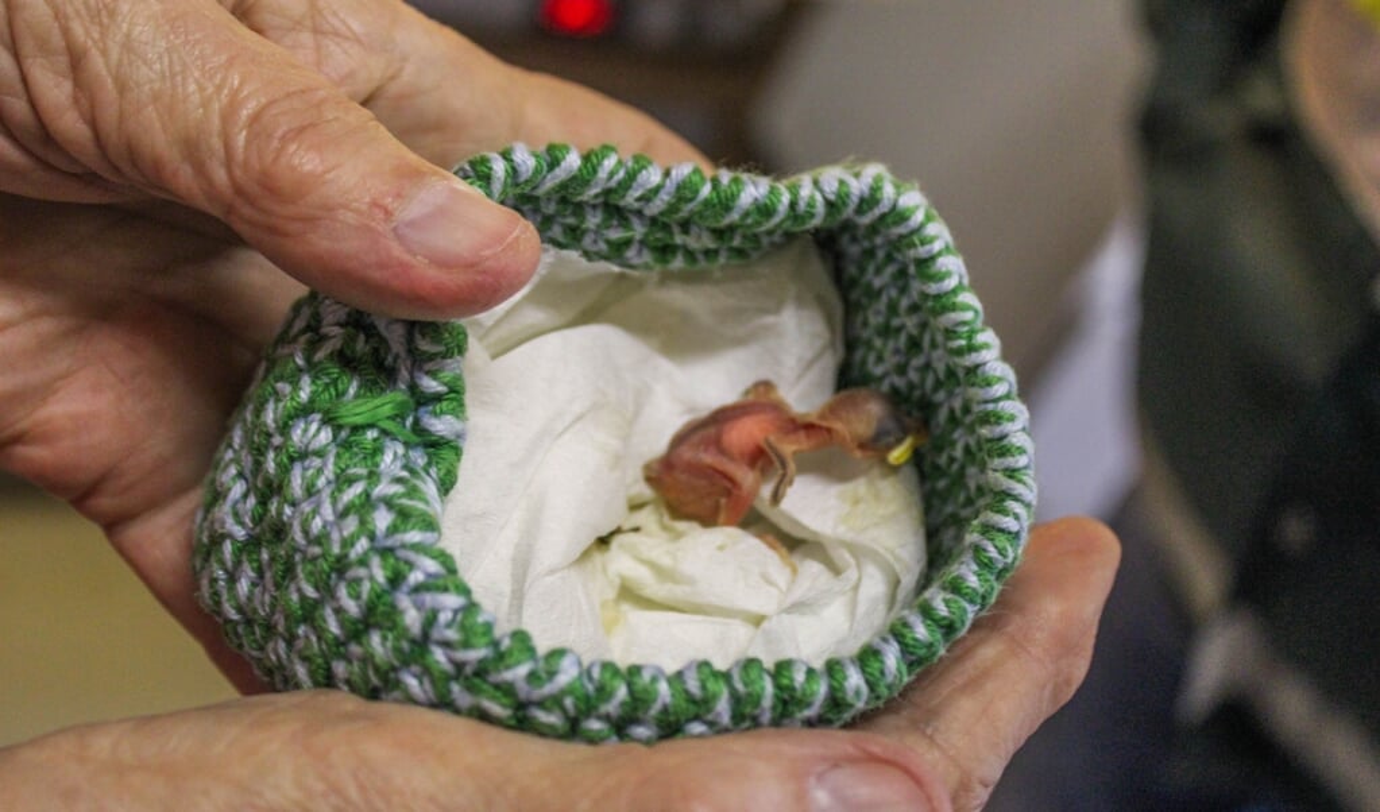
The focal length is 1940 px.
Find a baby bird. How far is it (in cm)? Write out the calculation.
Location: (768, 443)
Endpoints: (649, 480), (913, 420)
Size in the image = √((913 - 649)² + (480 - 420)²) = 271 px
Real size ≈ 3.8 cm
Depth = focal length · real size / size in the image = 1940 · 3.8 / 271 = 27.2 cm
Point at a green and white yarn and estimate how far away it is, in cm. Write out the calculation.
Location: (402, 443)
Endpoints: (194, 560), (1002, 366)
Size in the image = √((1002 - 194)² + (560 - 366)²) = 831 px
Real size ≈ 10.3 cm
Depth = focal length · real size / size in the image = 1940 · 10.3 / 831 = 24.0 cm
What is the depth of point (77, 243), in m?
0.287
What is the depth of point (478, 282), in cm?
23.2
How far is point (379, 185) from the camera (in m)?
0.231
